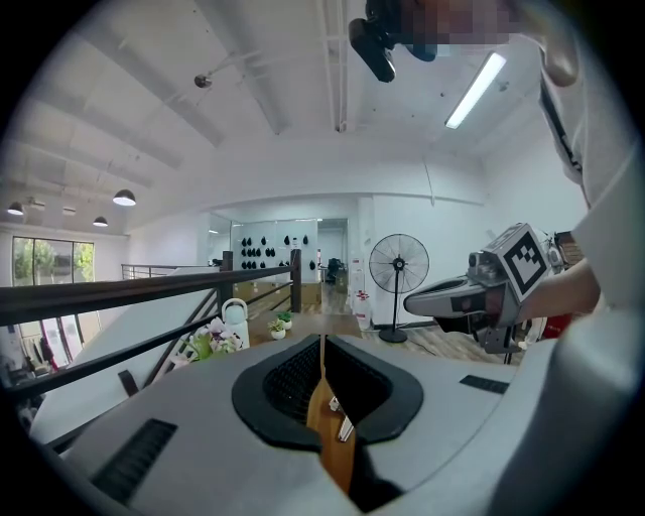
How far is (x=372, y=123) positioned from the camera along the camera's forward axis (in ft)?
6.755

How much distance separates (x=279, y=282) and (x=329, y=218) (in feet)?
7.452

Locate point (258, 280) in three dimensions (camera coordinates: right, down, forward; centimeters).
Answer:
(-180.1, 62.0, 403.2)

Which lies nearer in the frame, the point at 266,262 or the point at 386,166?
the point at 386,166

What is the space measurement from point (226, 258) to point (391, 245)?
2.857 meters

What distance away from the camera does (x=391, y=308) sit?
2.293 metres

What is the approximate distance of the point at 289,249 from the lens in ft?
14.447

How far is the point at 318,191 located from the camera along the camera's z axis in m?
2.353

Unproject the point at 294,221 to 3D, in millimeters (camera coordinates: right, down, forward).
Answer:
(-838, -1107, 4389)

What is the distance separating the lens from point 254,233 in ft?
14.756

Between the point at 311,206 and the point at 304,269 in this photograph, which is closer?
the point at 311,206

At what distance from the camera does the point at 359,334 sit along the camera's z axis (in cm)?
69.0

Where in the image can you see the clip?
(346, 433)

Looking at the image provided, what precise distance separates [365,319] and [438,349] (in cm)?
122.5

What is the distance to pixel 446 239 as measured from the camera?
2.198 metres

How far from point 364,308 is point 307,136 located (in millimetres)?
3313

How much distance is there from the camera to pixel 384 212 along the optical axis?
2.289 metres

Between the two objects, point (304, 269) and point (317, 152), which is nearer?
point (317, 152)
